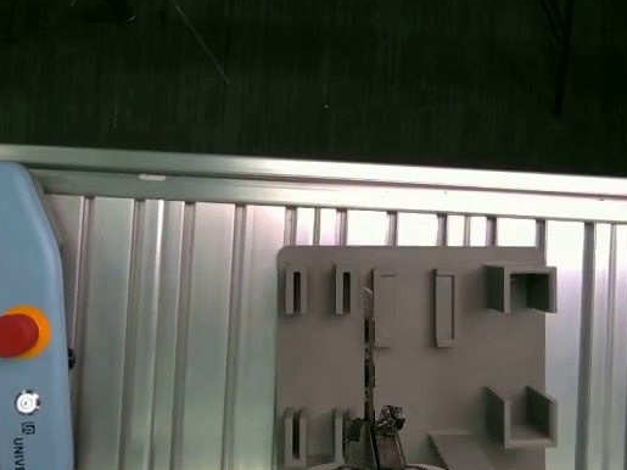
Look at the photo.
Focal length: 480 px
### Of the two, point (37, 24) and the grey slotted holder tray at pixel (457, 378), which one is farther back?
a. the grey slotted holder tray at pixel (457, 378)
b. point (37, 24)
b

